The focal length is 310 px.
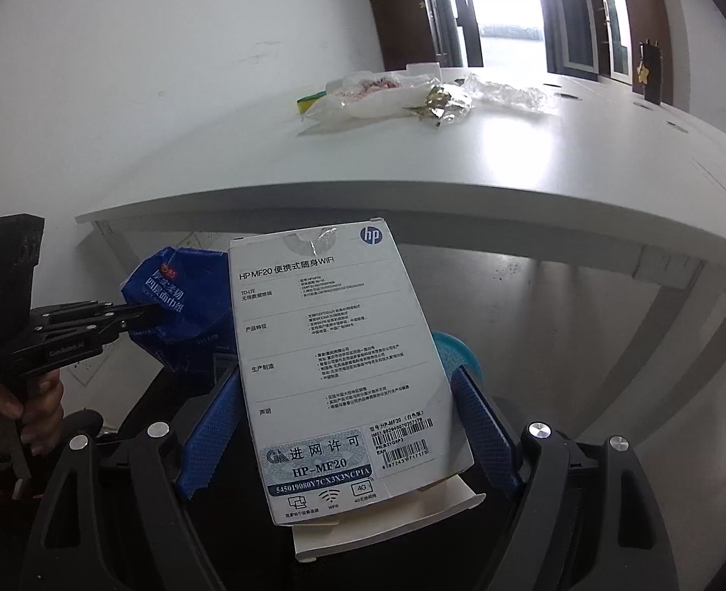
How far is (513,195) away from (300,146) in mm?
231

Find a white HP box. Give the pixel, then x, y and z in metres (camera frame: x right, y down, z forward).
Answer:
[336,364], at (-0.009, 0.024, 0.106)

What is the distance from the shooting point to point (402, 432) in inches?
3.89

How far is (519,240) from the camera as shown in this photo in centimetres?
19.0

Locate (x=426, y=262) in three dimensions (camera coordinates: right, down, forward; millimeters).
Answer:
(265, -138, 1264)

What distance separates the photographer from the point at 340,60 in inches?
60.27

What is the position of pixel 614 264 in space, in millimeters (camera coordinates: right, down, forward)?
(179, -21, 165)

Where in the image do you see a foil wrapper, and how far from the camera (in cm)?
(439,102), 30.2 cm

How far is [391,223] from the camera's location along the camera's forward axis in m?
0.22

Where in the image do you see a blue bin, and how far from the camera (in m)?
[457,356], 0.660 m

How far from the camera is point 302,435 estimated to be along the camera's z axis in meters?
0.09

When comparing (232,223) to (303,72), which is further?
(303,72)

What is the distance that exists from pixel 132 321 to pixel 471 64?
3.76 m

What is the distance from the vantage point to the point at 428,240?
0.735ft

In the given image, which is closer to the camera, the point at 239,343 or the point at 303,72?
the point at 239,343

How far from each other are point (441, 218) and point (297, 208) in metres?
0.12

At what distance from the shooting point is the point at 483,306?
1.04 meters

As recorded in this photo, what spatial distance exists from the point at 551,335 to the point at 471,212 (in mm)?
917

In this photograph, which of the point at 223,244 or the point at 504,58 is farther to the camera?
the point at 504,58

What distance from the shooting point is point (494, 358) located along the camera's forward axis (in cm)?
87.9
